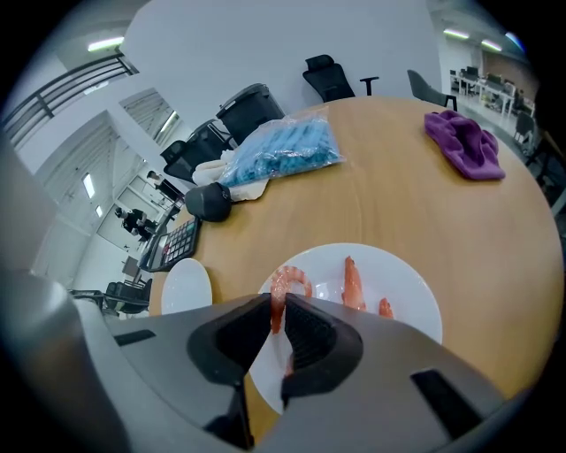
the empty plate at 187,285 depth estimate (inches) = 7.3
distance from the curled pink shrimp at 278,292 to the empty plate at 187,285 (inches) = 6.7
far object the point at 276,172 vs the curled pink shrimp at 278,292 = point at 276,172
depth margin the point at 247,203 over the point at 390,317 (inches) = 6.8
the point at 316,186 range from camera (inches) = 7.0
